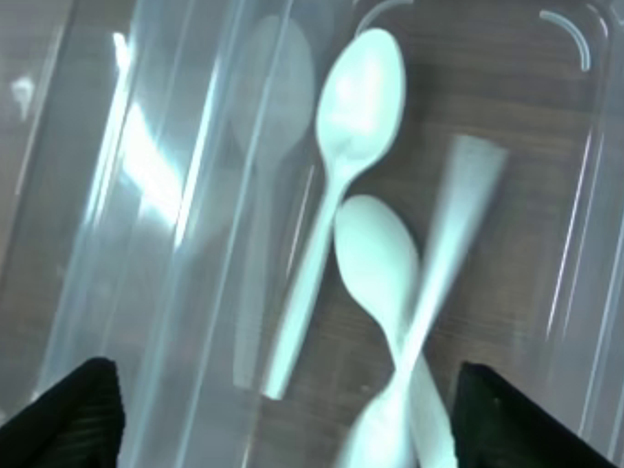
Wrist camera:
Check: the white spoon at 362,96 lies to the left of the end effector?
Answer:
no
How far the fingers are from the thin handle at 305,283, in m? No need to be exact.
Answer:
Distance is 0.17 m.
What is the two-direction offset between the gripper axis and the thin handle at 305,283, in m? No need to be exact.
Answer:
It's 0.01 m to the right and 0.09 m down in the gripper's frame.
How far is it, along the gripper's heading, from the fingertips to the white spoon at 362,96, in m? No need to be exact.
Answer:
0.18 m more.
